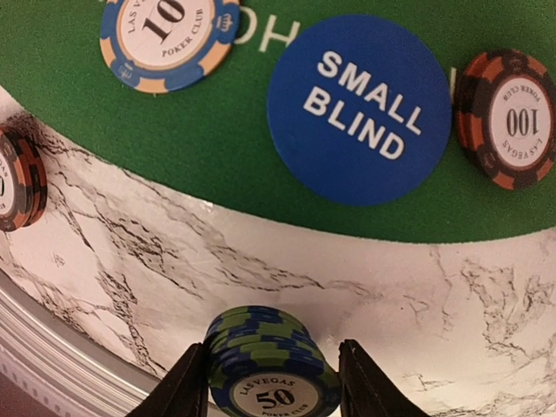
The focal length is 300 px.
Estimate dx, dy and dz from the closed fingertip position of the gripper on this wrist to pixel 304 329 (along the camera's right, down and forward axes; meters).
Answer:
(0.010, -0.010, 0.002)

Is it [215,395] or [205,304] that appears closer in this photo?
[215,395]

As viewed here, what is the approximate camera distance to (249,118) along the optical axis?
7.4 centimetres

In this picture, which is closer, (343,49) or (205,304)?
(343,49)

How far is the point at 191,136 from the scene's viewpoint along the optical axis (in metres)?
0.076

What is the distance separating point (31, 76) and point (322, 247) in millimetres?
112

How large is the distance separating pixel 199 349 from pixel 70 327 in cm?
8.5

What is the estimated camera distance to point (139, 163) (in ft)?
0.262

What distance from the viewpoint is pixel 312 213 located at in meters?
0.082

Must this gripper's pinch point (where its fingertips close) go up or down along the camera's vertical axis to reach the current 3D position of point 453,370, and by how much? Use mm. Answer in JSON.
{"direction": "down", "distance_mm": 24}

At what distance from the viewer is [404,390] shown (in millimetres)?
112

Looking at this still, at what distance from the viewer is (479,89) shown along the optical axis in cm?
6.0

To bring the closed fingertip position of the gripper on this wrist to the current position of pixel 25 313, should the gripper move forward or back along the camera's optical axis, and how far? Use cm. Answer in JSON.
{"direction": "forward", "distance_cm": 2.5}

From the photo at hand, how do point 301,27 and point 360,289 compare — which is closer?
point 301,27

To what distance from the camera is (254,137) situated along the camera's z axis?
0.075 m

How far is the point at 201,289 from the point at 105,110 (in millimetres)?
65

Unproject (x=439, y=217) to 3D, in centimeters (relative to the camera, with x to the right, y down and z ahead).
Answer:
(5.0, 0.3, 8.0)

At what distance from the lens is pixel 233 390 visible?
76 millimetres

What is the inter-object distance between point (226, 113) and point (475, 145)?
66mm

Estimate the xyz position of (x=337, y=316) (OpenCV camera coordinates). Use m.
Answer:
(0.023, 0.038, 0.097)

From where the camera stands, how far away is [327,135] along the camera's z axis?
0.070 m

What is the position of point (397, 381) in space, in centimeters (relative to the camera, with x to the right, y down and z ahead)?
(5.6, 7.8, 10.9)

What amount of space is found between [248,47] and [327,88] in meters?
0.023

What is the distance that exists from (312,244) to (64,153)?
8.6 centimetres

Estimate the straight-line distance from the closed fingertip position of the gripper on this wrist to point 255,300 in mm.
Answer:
22
